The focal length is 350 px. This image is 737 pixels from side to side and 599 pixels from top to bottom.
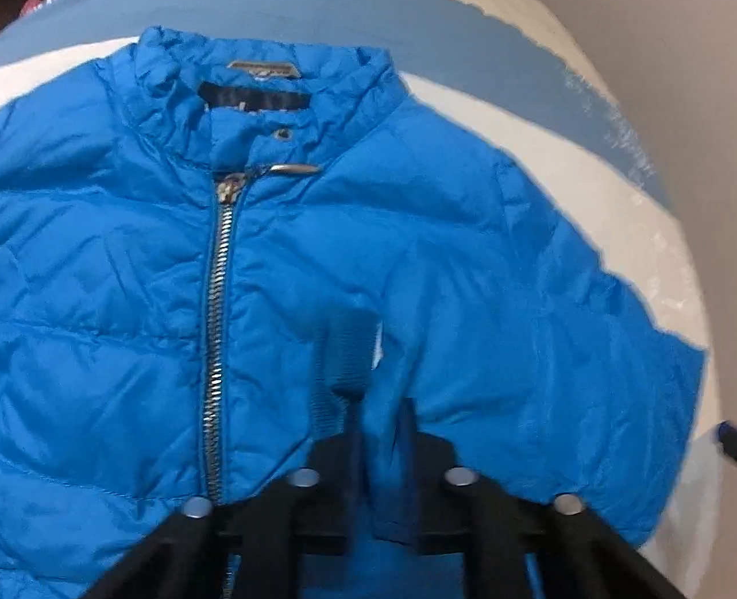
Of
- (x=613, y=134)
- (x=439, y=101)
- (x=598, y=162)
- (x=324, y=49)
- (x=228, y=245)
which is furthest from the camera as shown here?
(x=613, y=134)

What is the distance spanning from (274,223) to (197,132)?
6.9cm

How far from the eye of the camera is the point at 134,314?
0.402ft

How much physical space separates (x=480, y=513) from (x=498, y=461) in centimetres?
9.2

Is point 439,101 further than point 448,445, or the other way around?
point 439,101

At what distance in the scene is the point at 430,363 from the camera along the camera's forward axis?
15.0 cm

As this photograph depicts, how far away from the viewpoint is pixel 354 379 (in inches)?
5.28

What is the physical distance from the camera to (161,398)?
0.380ft

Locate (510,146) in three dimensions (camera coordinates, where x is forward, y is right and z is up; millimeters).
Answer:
(264, 120, 133)

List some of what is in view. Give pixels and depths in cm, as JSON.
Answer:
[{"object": "bright blue puffer jacket", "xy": [93, 301], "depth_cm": 11.6}]

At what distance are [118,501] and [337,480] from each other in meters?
0.095

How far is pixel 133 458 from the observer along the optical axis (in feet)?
0.338

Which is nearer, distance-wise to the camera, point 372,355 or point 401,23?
point 372,355

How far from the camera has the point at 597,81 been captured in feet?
1.706

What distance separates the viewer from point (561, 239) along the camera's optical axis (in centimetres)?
21.5

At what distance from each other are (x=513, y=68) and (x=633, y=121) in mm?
481

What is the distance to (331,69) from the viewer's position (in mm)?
200

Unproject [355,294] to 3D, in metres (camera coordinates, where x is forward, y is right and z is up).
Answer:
(0.156, -0.006, 0.002)
